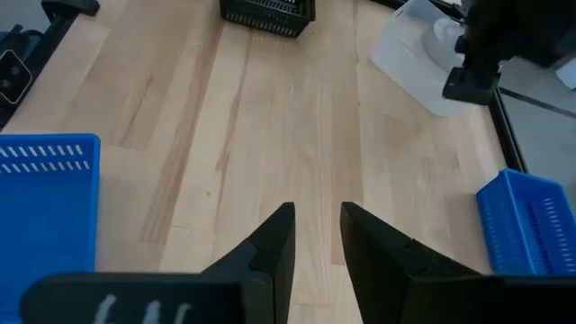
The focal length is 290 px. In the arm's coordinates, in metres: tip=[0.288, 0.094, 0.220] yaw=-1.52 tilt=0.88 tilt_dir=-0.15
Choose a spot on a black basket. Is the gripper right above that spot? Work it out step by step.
Black basket: at (281, 17)
Going straight down, the gripper lands at: (245, 281)
Offset right in the picture ≈ 0.020 m
Offset up in the picture ≈ 0.375 m
Picture right, in the arm's axes = (cos(yaw), sin(yaw)) = (cos(-1.52), sin(-1.52)) = (0.051, -0.999)
Picture up, in the arm's axes = (-sin(yaw), cos(yaw)) = (0.999, 0.051)
Move = offset right × picture right + offset up × picture up = 0.020 × (0.051, -0.999) + 0.375 × (0.999, 0.051) = (0.376, -0.001) m
Goal = tip + move = (0.288, 0.094) + (0.376, -0.001) = (0.664, 0.093) m
Distance to move = √(0.376² + (-0.001)²) = 0.376 m
Lined up (within 0.02 m)? 0.376 ≥ 0.02, so no
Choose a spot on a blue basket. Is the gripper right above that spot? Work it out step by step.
Blue basket: at (49, 162)
Going straight down, the gripper lands at: (245, 281)
Offset right in the picture ≈ -0.202 m
Offset up in the picture ≈ 0.096 m
Picture right, in the arm's axes = (cos(yaw), sin(yaw)) = (cos(-1.52), sin(-1.52)) = (0.051, -0.999)
Picture up, in the arm's axes = (-sin(yaw), cos(yaw)) = (0.999, 0.051)
Move = offset right × picture right + offset up × picture up = -0.202 × (0.051, -0.999) + 0.096 × (0.999, 0.051) = (0.086, 0.207) m
Goal = tip + move = (0.288, 0.094) + (0.086, 0.207) = (0.374, 0.301) m
Distance to move = √(0.086² + 0.207²) = 0.224 m
Lined up (within 0.02 m)? 0.224 ≥ 0.02, so no
